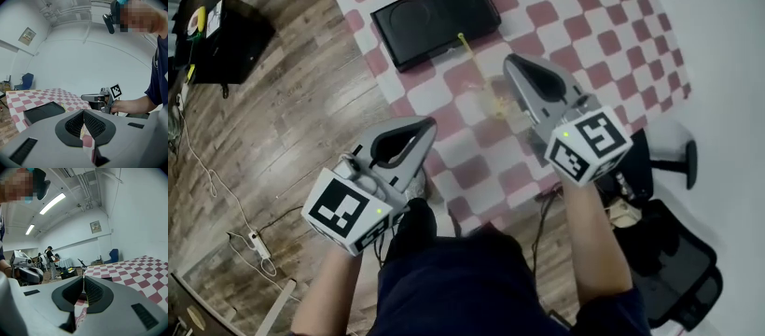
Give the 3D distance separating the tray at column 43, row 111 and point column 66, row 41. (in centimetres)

From the tray at column 43, row 111 to point column 66, row 41 it is 174 centimetres.

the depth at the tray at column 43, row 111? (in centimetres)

The tray at column 43, row 111 appears at a camera distance of 23 centimetres.

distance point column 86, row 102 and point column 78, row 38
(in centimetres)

Between point column 86, row 102 and point column 78, row 38, the distance is 163 centimetres.

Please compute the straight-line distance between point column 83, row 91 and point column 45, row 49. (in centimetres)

Measured point to point, point column 83, row 91 and point column 45, row 49 are 202 centimetres apart.

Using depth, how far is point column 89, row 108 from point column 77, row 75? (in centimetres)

As the crow flies, point column 89, row 108 to point column 77, row 75 is 72 centimetres.

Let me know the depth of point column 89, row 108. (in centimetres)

The distance from the camera to point column 89, row 108 is 63 centimetres.

